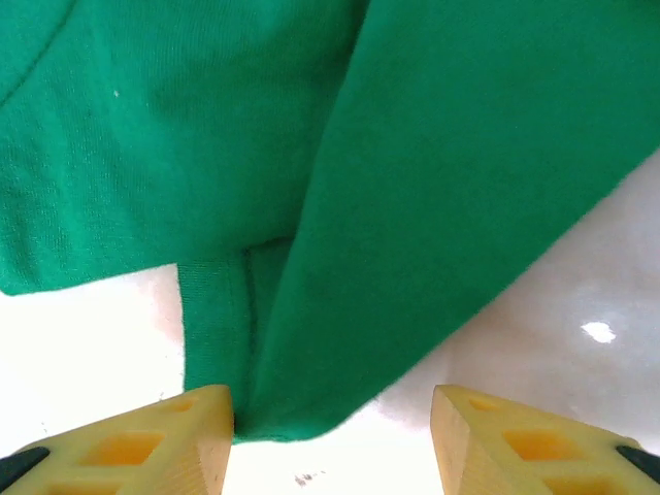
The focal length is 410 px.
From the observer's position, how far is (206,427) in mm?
76

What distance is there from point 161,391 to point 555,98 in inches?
4.82

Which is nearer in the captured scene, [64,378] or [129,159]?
[129,159]

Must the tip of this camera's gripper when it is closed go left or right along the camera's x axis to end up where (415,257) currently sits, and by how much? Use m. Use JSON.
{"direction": "right", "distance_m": 0.018}

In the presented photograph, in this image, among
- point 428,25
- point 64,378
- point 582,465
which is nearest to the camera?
point 582,465

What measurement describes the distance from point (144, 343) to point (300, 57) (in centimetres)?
8.6

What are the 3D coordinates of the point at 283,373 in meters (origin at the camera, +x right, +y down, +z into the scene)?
(-0.011, 0.029, 0.097)

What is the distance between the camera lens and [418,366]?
0.10 m

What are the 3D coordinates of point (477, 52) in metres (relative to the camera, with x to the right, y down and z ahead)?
(0.030, -0.040, 0.081)

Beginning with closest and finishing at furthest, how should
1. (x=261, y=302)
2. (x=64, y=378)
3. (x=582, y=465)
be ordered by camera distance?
(x=582, y=465) < (x=261, y=302) < (x=64, y=378)

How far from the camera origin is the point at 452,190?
86mm

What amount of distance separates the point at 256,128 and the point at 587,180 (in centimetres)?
7.1

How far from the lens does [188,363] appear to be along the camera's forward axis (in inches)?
4.19

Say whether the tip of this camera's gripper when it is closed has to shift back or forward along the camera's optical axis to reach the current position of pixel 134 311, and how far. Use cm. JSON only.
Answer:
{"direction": "forward", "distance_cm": 1.9}

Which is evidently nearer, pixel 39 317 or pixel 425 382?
pixel 425 382

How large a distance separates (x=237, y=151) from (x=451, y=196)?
49mm

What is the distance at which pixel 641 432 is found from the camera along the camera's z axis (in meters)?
0.09

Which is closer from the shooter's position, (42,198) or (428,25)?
(428,25)

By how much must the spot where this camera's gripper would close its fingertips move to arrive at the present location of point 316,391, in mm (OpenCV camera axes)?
(-4, -2, 5)

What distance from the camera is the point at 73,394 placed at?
12.3 centimetres

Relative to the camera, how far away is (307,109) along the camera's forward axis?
0.09 m

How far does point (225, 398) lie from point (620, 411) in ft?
0.29

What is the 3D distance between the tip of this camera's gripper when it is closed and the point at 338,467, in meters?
0.03

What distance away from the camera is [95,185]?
0.10 metres

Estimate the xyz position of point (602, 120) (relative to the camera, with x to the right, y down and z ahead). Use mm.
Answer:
(54, -26, 79)

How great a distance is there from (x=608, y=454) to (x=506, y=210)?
0.05m

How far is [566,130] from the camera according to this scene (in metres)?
0.08
